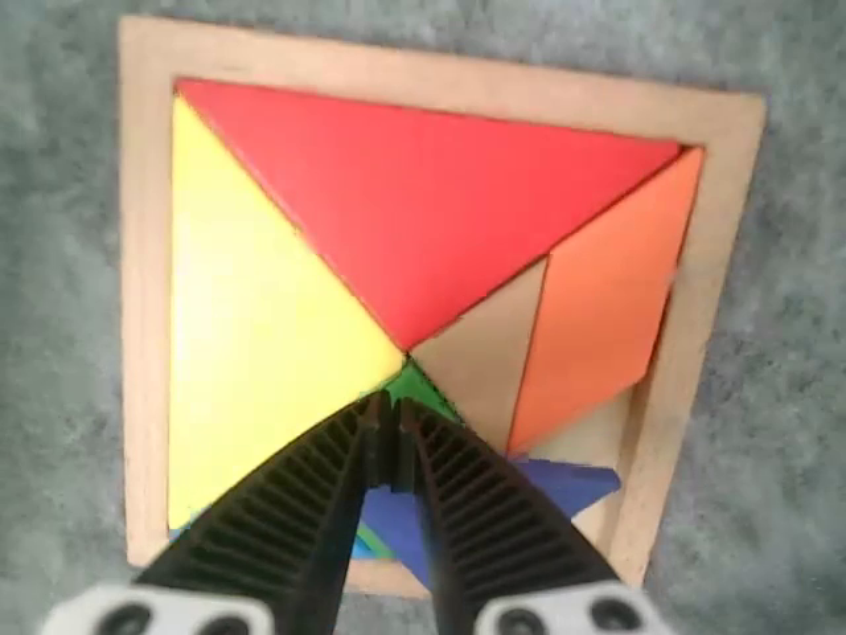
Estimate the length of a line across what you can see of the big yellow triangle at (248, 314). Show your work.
Real span ≈ 4.3 cm
Edge pixels: (171, 313), (372, 316)
Span in pixels = √((372 - 171)² + (316 - 313)²) = 201 px
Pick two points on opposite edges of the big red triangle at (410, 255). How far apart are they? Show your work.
Real span ≈ 4.8 cm
Edge pixels: (399, 346), (430, 111)
Span in pixels = √((430 - 399)² + (346 - 111)²) = 237 px
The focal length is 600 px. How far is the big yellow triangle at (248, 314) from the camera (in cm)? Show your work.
Distance = focal length × real span / span in pixels = 600 × 4.3 / 201 = 12.8 cm
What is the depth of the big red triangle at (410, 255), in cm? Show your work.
Distance = focal length × real span / span in pixels = 600 × 4.8 / 237 = 12.2 cm
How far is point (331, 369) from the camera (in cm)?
13.0
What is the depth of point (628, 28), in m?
0.119
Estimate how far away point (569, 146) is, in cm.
11.6
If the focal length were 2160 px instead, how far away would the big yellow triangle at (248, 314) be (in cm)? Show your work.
Distance = focal length × real span / span in pixels = 2160 × 4.3 / 201 = 46.2 cm
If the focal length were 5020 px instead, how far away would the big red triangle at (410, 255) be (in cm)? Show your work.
Distance = focal length × real span / span in pixels = 5020 × 4.8 / 237 = 101.7 cm
